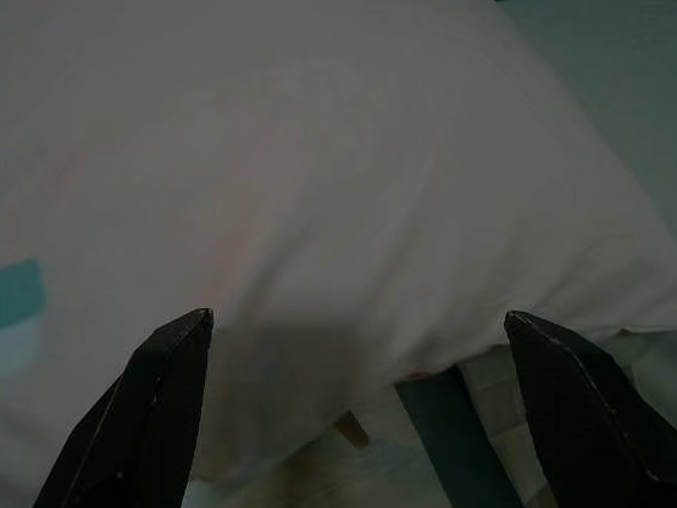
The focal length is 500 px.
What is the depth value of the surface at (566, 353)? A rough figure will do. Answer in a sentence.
The distance from the camera to the surface at (566, 353) is 0.09 metres.
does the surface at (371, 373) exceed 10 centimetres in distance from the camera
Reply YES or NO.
YES
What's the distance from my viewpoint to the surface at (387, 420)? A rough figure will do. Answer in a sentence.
In this image, the depth of the surface at (387, 420) is roughly 0.79 metres.
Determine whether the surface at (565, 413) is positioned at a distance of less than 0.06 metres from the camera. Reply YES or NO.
NO
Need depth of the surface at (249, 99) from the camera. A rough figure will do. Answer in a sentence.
The surface at (249, 99) lies at roughly 0.20 metres from the camera.
